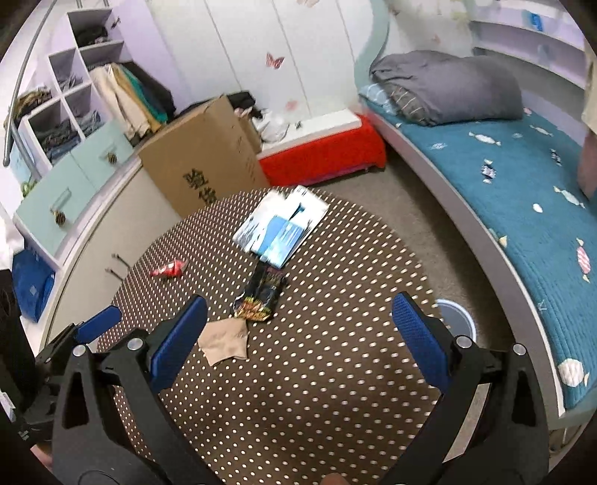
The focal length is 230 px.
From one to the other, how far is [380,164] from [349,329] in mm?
1433

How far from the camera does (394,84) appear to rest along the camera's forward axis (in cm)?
98.4

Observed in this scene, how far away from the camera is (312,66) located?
1268mm

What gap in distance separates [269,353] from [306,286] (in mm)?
86

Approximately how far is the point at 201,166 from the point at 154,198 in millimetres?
308

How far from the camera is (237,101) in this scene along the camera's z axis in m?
1.23

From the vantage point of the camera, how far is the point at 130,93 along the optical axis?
82.3cm

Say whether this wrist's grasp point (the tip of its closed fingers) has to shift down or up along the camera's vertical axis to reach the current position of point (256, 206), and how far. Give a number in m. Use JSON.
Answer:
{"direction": "up", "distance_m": 0.077}

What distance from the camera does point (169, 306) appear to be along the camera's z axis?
298 millimetres

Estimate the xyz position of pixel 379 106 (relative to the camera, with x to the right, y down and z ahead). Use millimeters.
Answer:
(501, -775, 1241)

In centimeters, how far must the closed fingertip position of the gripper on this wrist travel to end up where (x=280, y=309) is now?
12.8

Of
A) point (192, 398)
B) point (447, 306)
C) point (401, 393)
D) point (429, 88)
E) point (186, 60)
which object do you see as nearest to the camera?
point (401, 393)

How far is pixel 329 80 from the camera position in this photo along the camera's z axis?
53.01 inches

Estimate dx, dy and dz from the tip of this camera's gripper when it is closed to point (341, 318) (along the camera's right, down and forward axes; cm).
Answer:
(4.0, 5.2, 8.6)

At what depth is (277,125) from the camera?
53.93 inches

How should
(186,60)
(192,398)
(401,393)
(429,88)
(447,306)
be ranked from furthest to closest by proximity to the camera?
(186,60) → (429,88) → (447,306) → (192,398) → (401,393)

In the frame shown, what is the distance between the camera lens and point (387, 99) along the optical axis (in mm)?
1161

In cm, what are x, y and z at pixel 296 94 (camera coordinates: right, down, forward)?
(-2.3, -94.6, 140.8)

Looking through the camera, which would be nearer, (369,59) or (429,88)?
(429,88)

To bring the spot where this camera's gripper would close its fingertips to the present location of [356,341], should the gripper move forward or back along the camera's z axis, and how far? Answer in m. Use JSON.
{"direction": "forward", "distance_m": 0.064}

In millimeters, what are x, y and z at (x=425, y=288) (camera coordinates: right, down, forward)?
(127, 60, 202)

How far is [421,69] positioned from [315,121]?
807mm

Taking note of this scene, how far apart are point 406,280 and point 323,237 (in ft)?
0.40

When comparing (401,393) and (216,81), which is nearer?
(401,393)

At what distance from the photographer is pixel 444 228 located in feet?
3.37

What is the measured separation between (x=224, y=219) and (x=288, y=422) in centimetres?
33.8

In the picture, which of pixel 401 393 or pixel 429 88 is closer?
pixel 401 393
